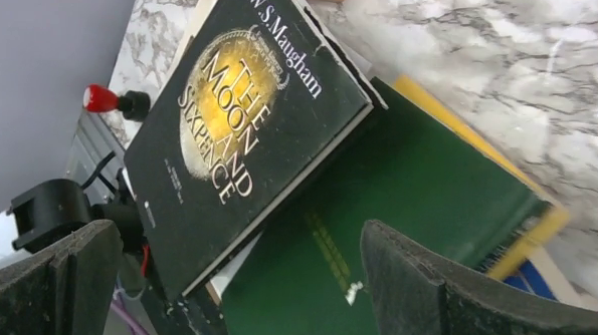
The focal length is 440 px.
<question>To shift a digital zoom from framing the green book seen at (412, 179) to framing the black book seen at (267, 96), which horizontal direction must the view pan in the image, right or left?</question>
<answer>left</answer>
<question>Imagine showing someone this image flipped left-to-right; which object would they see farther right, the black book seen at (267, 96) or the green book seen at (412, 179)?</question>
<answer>the black book</answer>
